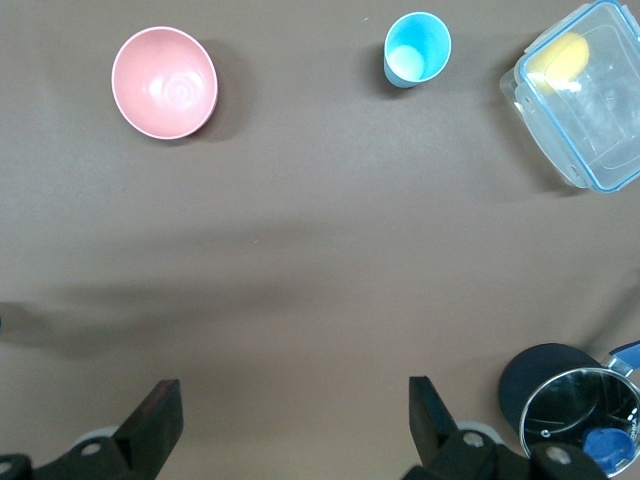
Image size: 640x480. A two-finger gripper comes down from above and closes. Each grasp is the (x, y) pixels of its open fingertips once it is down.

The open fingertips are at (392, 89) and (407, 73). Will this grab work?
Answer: Yes

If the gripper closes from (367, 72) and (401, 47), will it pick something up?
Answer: No

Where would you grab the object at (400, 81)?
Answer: [[388, 87], [402, 70]]

